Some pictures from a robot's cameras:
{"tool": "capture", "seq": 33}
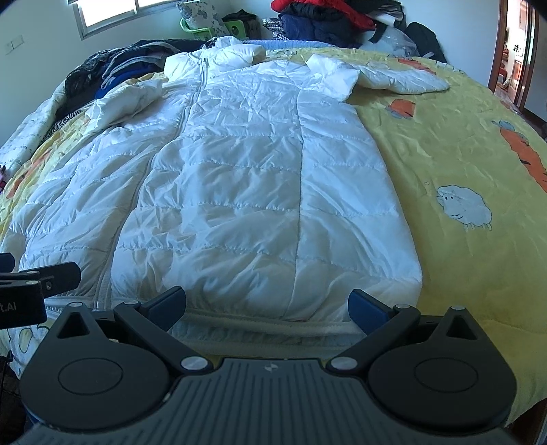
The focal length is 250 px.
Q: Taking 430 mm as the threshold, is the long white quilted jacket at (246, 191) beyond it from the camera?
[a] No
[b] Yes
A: a
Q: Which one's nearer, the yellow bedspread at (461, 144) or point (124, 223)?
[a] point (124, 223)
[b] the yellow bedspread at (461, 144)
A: a
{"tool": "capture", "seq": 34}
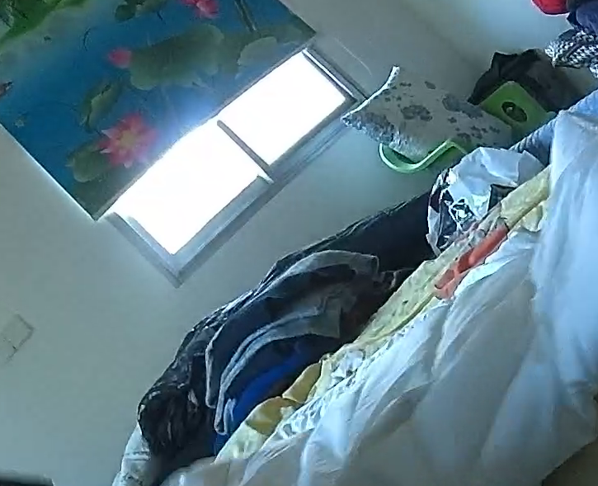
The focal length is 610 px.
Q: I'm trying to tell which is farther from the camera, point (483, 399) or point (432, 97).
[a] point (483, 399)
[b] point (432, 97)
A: b
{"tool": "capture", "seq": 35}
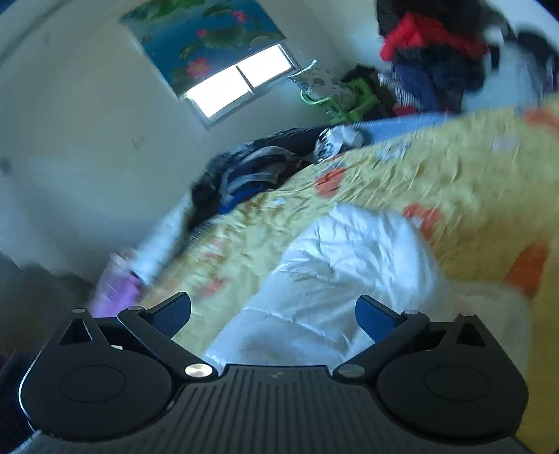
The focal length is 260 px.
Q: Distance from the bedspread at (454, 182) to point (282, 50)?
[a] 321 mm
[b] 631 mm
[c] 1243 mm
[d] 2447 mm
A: d
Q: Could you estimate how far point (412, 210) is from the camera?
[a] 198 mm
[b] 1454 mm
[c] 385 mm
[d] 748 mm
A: c
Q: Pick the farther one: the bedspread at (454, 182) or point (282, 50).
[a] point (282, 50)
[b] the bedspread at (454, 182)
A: a
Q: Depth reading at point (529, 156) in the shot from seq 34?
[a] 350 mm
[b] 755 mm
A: b
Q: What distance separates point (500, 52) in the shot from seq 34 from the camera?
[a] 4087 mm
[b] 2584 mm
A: b
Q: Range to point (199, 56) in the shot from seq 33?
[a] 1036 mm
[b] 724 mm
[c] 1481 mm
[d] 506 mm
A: d
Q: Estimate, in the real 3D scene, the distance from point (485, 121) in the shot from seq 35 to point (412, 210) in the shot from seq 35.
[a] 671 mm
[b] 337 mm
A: b
